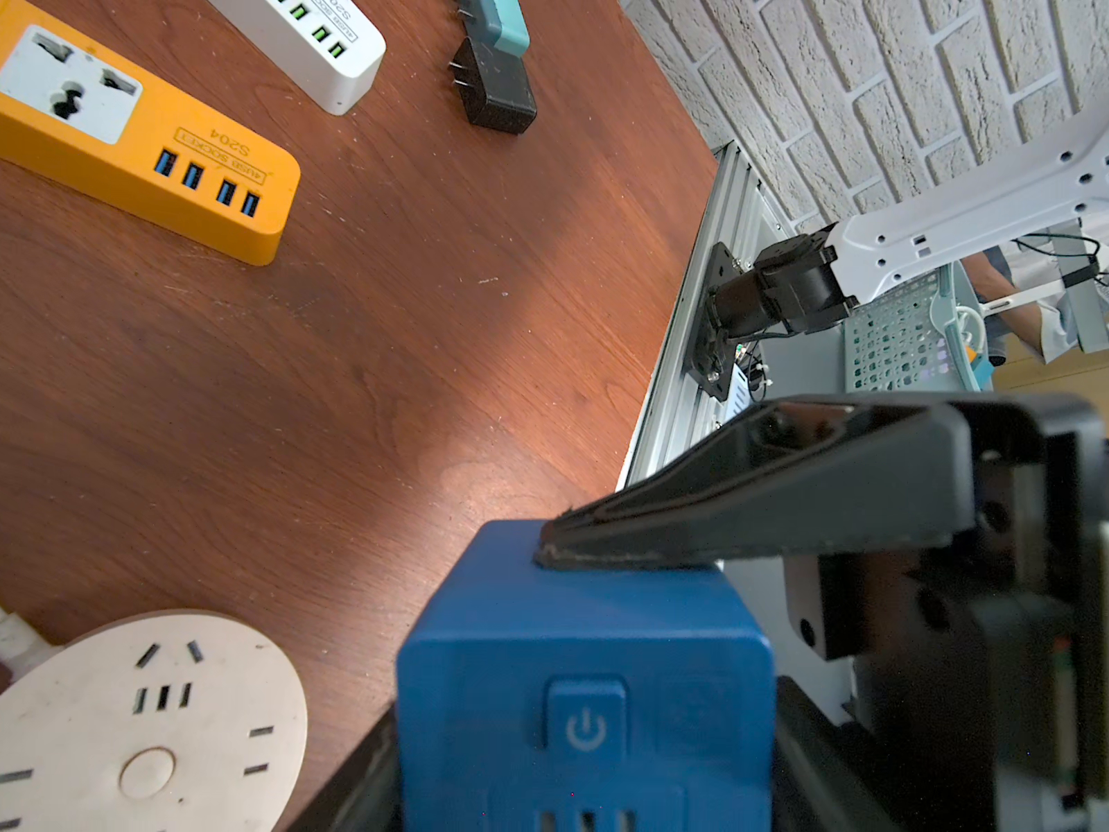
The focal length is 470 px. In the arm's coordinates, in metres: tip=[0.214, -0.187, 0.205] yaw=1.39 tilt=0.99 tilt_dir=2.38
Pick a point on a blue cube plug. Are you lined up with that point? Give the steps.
Blue cube plug: at (585, 690)
Going straight down, the gripper lands at: (591, 685)
Offset right in the picture ~ -0.020 m
Offset up in the picture ~ 0.004 m
Picture right, in the arm's axes = (cos(yaw), sin(yaw)) = (cos(1.39), sin(1.39)) = (0.180, 0.984)
Picture up, in the arm's axes = (-sin(yaw), cos(yaw)) = (-0.984, 0.180)
Move = offset right * picture right + offset up * picture up = -0.020 * (0.180, 0.984) + 0.004 * (-0.984, 0.180) = (-0.008, -0.019) m
New position = tip + move = (0.214, -0.187) + (-0.008, -0.019) = (0.206, -0.206) m
Length of the move = sqrt((-0.008)**2 + (-0.019)**2) = 0.021 m
Lined up (within 0.02 m)? 0.021 >= 0.02, so no
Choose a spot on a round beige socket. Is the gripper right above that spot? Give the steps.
Round beige socket: at (114, 728)
Going straight down, the gripper lands at: (591, 685)
Offset right in the picture ~ -0.077 m
Offset up in the picture ~ -0.027 m
Picture right, in the arm's axes = (cos(yaw), sin(yaw)) = (cos(1.39), sin(1.39)) = (0.180, 0.984)
Picture up, in the arm's axes = (-sin(yaw), cos(yaw)) = (-0.984, 0.180)
Move = offset right * picture right + offset up * picture up = -0.077 * (0.180, 0.984) + (-0.027) * (-0.984, 0.180) = (0.013, -0.081) m
New position = tip + move = (0.214, -0.187) + (0.013, -0.081) = (0.227, -0.268) m
Length of the move = sqrt(0.013**2 + (-0.081)**2) = 0.082 m
Lined up (within 0.02 m)? 0.082 >= 0.02, so no
